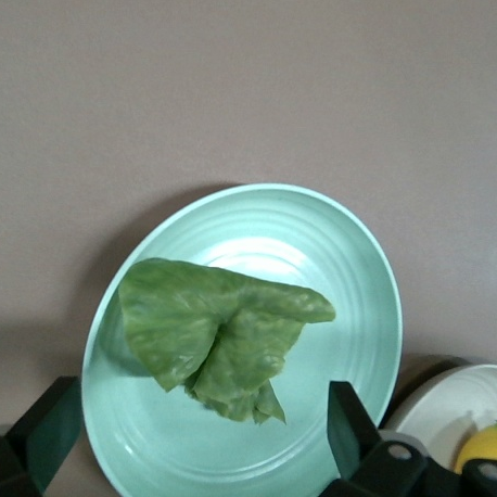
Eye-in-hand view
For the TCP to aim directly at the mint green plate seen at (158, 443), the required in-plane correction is 30 mm left and 56 mm down.
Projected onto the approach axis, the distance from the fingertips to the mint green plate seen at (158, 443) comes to 64 mm.
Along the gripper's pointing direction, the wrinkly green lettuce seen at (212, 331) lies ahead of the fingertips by 64 mm.
